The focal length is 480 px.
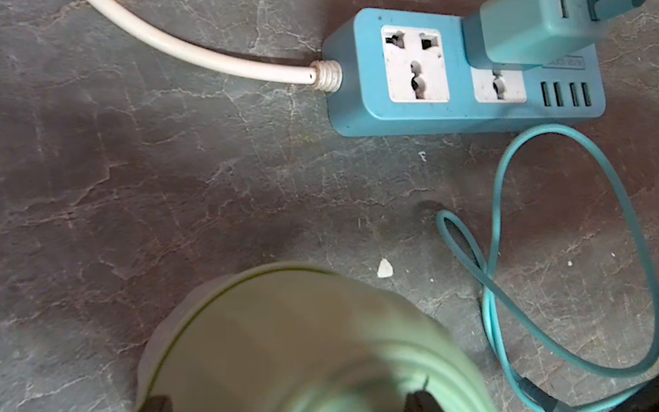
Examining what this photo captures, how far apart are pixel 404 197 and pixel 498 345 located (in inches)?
3.35

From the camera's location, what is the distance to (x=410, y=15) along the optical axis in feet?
0.721

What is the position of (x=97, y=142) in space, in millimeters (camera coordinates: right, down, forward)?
(-93, -24, 182)

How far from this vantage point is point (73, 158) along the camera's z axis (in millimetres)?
178

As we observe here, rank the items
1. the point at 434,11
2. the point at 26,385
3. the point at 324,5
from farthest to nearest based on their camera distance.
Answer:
the point at 434,11 > the point at 324,5 > the point at 26,385

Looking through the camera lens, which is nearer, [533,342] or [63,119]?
[63,119]

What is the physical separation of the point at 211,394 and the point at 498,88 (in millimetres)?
202

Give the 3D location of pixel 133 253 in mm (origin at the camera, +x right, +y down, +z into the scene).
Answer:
(-78, 17, 186)

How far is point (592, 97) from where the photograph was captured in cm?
27.4

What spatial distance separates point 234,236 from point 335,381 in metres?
0.118

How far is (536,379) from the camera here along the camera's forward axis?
0.911 feet

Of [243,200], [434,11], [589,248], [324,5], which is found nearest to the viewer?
[243,200]

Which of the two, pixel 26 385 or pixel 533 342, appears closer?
pixel 26 385

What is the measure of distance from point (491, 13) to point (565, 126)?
0.087 m

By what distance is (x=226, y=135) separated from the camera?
0.207 m

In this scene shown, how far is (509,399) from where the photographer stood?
0.877 feet

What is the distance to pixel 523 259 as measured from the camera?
0.281 metres

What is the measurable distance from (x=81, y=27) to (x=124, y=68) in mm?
23

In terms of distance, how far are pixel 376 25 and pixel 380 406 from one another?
6.23 inches

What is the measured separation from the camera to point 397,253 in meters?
0.243

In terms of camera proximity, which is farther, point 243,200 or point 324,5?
point 324,5

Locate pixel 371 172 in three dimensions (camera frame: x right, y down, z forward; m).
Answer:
(0.019, -0.016, 0.239)

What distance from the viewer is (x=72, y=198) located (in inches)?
6.96
